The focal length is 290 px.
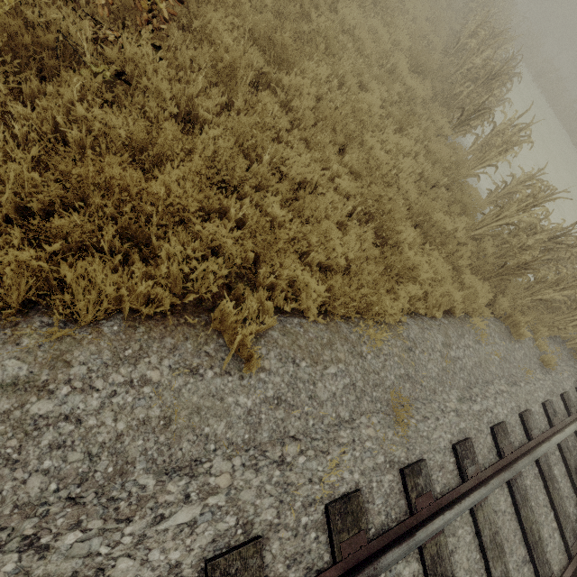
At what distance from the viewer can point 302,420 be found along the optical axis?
2.82 m

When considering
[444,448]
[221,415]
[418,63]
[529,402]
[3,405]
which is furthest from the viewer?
[418,63]

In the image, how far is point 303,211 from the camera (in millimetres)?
4035

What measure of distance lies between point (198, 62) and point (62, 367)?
402 centimetres

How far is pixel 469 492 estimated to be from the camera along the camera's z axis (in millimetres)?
3252

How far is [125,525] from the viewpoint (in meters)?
1.82

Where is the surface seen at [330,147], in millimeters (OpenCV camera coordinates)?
(680, -2289, 4680)

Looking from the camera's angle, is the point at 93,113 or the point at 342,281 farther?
the point at 342,281

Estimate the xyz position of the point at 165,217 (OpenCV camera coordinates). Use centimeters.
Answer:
(-130, -75, 306)

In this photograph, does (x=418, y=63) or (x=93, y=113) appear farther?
(x=418, y=63)

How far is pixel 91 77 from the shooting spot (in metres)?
3.00

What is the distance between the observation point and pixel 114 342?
7.45 ft

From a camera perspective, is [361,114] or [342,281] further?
[361,114]

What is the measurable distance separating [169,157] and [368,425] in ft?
12.0

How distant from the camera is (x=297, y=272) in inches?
136

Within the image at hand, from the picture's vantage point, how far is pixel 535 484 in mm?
4328

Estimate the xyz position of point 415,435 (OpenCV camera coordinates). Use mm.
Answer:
(1478, 1720, 3367)

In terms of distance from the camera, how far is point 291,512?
7.66 ft

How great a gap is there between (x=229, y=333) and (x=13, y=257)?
166 cm

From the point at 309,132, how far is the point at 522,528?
6.44m

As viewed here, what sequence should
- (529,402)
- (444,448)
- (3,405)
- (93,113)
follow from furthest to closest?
(529,402) > (444,448) > (93,113) > (3,405)

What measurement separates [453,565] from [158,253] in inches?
174
